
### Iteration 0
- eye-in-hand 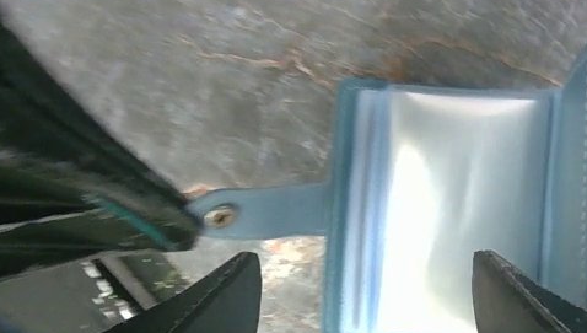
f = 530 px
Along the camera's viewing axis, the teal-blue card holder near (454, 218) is 19.0 cm out.

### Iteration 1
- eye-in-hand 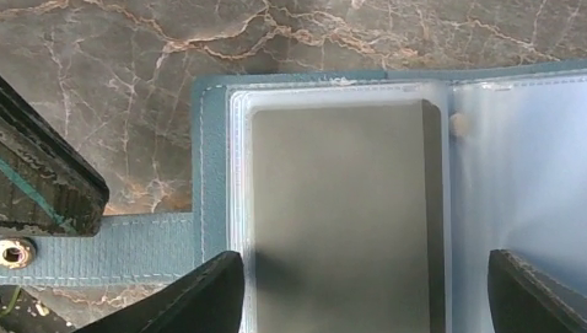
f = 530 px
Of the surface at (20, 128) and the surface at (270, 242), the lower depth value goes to the surface at (20, 128).

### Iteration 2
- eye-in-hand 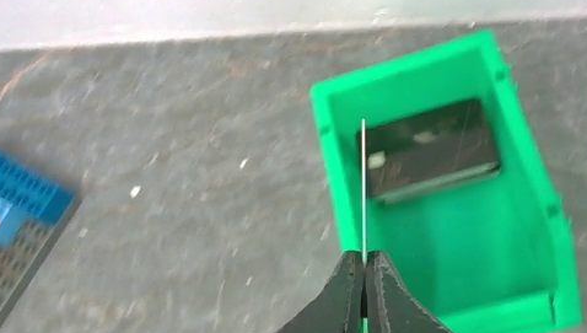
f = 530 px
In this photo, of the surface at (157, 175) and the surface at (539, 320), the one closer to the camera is the surface at (539, 320).
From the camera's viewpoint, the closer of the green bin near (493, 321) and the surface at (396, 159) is the green bin near (493, 321).
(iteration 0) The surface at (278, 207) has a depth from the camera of 19.0 cm.

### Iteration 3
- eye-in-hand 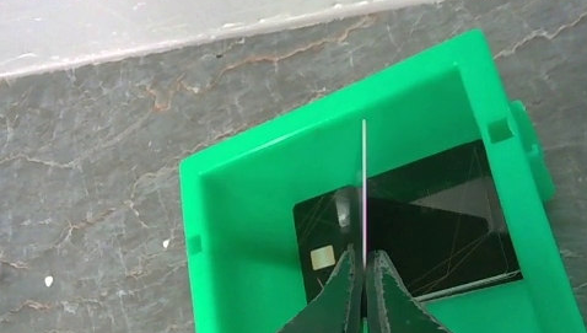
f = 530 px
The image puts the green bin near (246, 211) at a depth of 20.7 cm.
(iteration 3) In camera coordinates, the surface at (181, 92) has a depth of 33.8 cm.
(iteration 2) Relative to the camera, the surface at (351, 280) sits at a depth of 11.5 cm.

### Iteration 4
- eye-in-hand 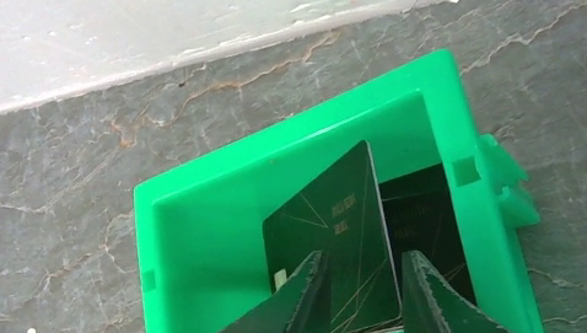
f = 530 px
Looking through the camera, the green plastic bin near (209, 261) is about 19.3 cm away.
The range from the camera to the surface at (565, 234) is 18.1 cm.
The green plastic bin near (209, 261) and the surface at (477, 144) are 10.6 cm apart.
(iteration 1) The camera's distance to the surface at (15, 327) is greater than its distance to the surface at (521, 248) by 9.5 cm.
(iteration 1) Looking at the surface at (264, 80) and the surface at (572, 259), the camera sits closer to the surface at (572, 259).
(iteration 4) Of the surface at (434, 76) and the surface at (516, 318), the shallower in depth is the surface at (516, 318).
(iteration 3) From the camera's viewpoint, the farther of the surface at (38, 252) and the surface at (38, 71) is the surface at (38, 71).
